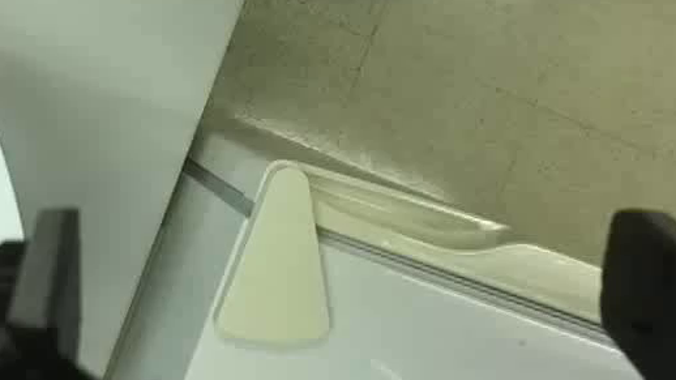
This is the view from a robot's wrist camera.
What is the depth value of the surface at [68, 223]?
It's 0.148 meters away.
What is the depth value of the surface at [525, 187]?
It's 1.815 meters away.
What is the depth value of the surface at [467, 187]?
It's 1.780 meters away.
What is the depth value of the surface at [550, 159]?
It's 1.823 meters away.
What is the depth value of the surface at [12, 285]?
It's 0.131 meters away.
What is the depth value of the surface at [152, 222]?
It's 0.760 meters away.
